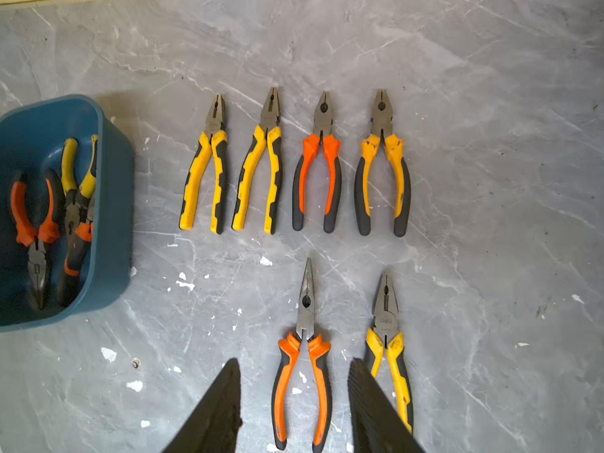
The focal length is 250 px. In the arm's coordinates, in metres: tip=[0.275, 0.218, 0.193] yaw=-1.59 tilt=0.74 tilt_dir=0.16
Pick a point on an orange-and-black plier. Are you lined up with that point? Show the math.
Orange-and-black plier: at (290, 345)
Going straight down, the gripper lands at: (316, 327)
Offset right in the image ≈ -0.026 m
Offset up in the image ≈ -0.015 m
Image right, in the arm's axes = (cos(yaw), sin(yaw)) = (cos(-1.59), sin(-1.59)) = (-0.019, -1.000)
Image up, in the arm's axes = (-sin(yaw), cos(yaw)) = (1.000, -0.019)
Move = offset right · image right + offset up · image up = -0.026 · (-0.019, -1.000) + (-0.015) · (1.000, -0.019) = (-0.015, 0.026) m
Target = tip + move = (0.275, 0.218) + (-0.015, 0.026) = (0.260, 0.244) m
Distance to move = √((-0.015)² + 0.026²) = 0.030 m
Lined up (within 0.02 m)? 0.030 ≥ 0.02, so no
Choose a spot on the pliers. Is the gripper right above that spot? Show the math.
Pliers: at (322, 136)
Going straight down, the gripper lands at: (316, 327)
Offset right in the image ≈ 0.013 m
Offset up in the image ≈ 0.206 m
Image right, in the arm's axes = (cos(yaw), sin(yaw)) = (cos(-1.59), sin(-1.59)) = (-0.019, -1.000)
Image up, in the arm's axes = (-sin(yaw), cos(yaw)) = (1.000, -0.019)
Move = offset right · image right + offset up · image up = 0.013 · (-0.019, -1.000) + 0.206 · (1.000, -0.019) = (0.206, -0.017) m
Target = tip + move = (0.275, 0.218) + (0.206, -0.017) = (0.481, 0.201) m
Distance to move = √(0.206² + (-0.017)²) = 0.207 m
Lined up (within 0.02 m)? 0.207 ≥ 0.02, so no
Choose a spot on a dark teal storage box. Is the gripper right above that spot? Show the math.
Dark teal storage box: at (23, 144)
Going straight down, the gripper lands at: (316, 327)
Offset right in the image ≈ -0.362 m
Offset up in the image ≈ 0.200 m
Image right, in the arm's axes = (cos(yaw), sin(yaw)) = (cos(-1.59), sin(-1.59)) = (-0.019, -1.000)
Image up, in the arm's axes = (-sin(yaw), cos(yaw)) = (1.000, -0.019)
Move = offset right · image right + offset up · image up = -0.362 · (-0.019, -1.000) + 0.200 · (1.000, -0.019) = (0.207, 0.358) m
Target = tip + move = (0.275, 0.218) + (0.207, 0.358) = (0.482, 0.576) m
Distance to move = √(0.207² + 0.358²) = 0.414 m
Lined up (within 0.02 m)? 0.414 ≥ 0.02, so no
